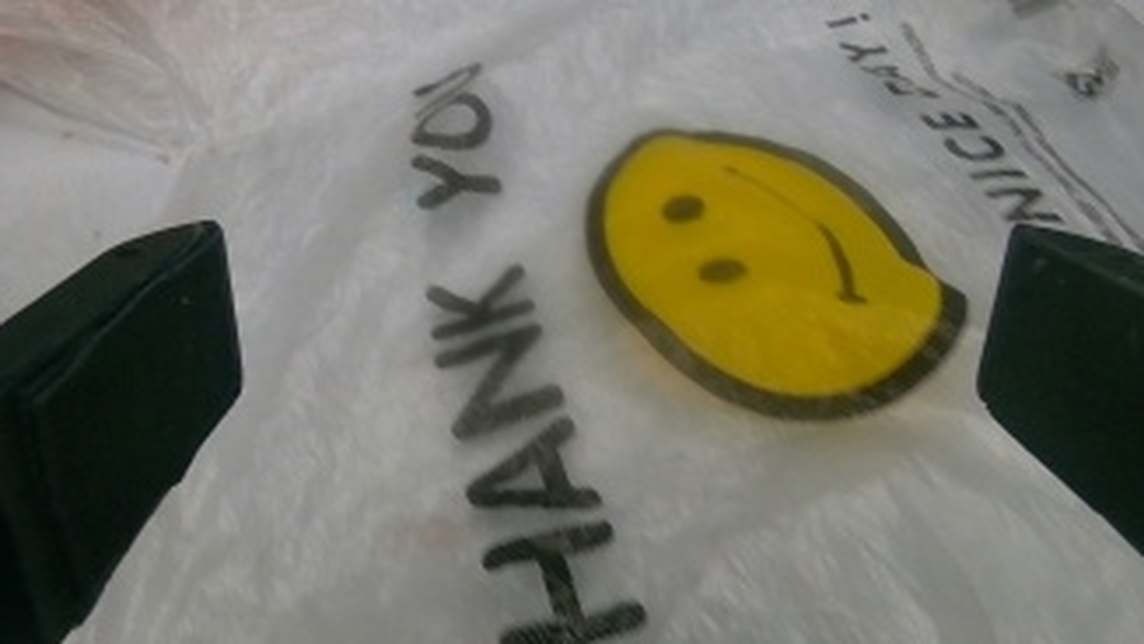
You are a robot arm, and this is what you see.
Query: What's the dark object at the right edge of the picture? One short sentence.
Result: It's one of the gripper's fingers.
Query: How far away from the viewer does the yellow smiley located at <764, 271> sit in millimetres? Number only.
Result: 207
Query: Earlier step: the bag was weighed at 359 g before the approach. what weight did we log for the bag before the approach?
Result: 359 g
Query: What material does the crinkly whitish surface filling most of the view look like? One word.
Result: Plastic
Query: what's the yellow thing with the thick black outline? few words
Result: a printed smiley face
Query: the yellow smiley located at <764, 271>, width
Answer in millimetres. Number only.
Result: 109
